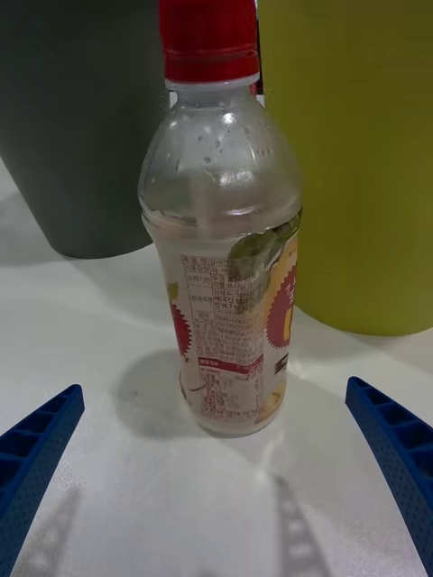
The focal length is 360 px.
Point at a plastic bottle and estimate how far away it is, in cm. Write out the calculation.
Position in the image: (225, 270)
Endpoints: (142, 218), (299, 218)
Span in pixels = 299 - 142 = 157 px
Real span ≈ 6.1 cm
Depth = focal length · real span / span in pixels = 360 · 6.1 / 157 = 14.0 cm
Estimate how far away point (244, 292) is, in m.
0.141
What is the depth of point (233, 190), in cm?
11.9
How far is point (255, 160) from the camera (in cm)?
11.9
